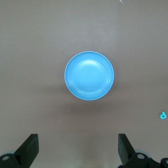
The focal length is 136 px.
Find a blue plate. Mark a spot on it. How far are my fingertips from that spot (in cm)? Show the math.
Where the fingertips would meet: at (78, 136), depth ≈ 16.4 cm
Blue plate: at (89, 75), depth ≈ 55.9 cm
Ahead = object depth − fingertip depth = 55.9 − 16.4 = 39.5 cm
Right of the fingertips ≈ 1.9 cm
Down from the fingertips ≈ -10.2 cm
Straight-line distance = √(ahead² + right² + down²) = √(39.5² + 1.9² + (-10.2)²) = 40.8 cm
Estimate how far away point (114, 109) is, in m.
0.59
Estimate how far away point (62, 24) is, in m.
0.53
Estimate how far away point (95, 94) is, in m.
0.57
